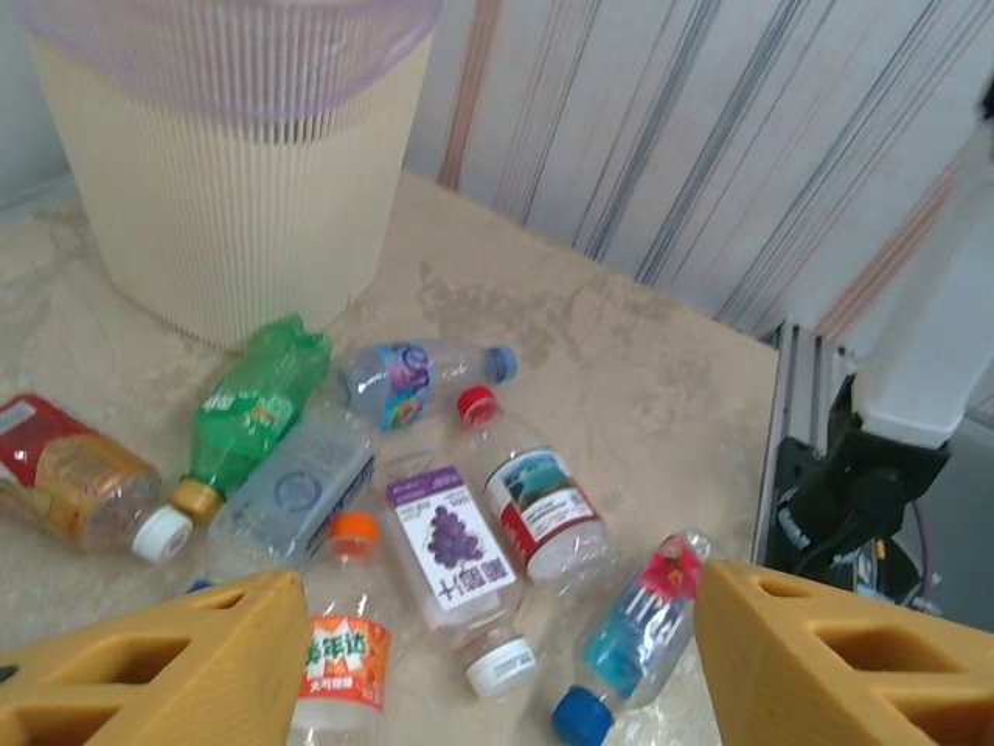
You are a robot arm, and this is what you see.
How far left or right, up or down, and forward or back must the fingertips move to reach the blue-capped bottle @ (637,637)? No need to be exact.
87 mm to the right, 234 mm down, 188 mm forward

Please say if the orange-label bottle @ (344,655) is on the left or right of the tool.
left

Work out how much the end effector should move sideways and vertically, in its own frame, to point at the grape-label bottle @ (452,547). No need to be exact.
27 mm to the left, 201 mm down

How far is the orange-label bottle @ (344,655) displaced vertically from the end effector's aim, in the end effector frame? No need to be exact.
196 mm down

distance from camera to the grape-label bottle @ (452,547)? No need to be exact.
387 mm

